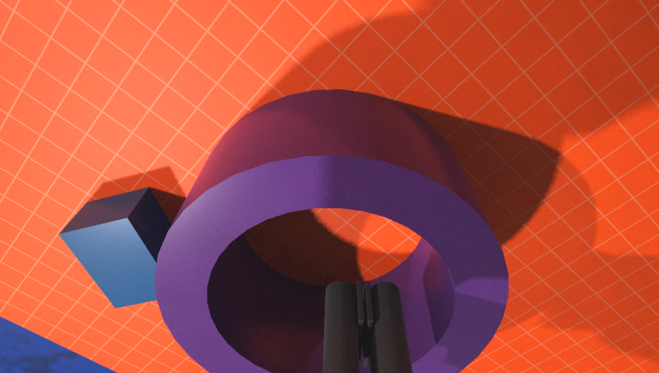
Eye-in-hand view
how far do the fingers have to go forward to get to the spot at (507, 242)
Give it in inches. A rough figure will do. approx. 2 inches
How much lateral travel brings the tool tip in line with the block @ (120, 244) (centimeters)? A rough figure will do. 9 centimeters left
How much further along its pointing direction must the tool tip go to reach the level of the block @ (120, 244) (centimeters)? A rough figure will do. approx. 3 centimeters
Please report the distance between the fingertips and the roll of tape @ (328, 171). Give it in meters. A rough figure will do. approx. 0.04 meters
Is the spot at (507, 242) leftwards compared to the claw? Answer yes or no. no
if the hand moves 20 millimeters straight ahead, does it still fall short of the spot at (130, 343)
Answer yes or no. yes
